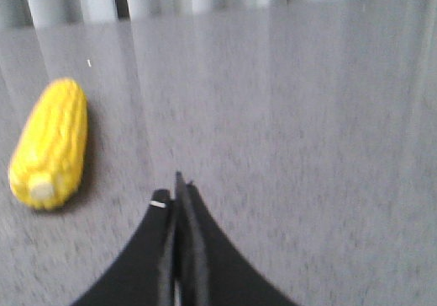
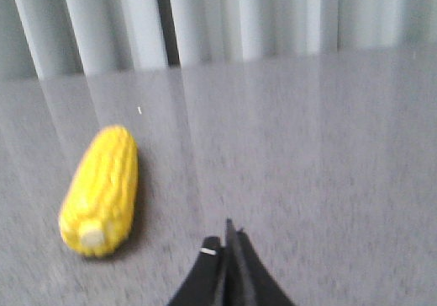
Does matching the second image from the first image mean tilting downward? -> no
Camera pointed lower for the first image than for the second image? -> yes
